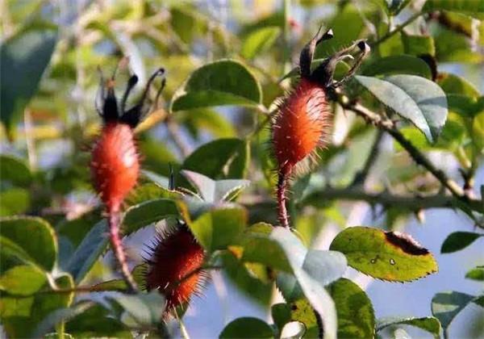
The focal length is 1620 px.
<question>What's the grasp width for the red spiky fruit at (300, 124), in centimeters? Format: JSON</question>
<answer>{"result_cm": 1.3}</answer>
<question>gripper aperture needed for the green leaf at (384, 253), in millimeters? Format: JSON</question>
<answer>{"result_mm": 11}</answer>
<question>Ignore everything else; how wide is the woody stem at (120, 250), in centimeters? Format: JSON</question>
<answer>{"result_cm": 0.2}</answer>
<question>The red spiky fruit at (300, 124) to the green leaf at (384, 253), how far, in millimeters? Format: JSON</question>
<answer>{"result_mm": 37}</answer>
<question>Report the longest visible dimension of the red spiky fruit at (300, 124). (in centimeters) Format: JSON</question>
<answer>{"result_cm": 2.3}</answer>
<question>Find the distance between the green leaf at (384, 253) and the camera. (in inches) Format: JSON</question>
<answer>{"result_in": 15.0}</answer>
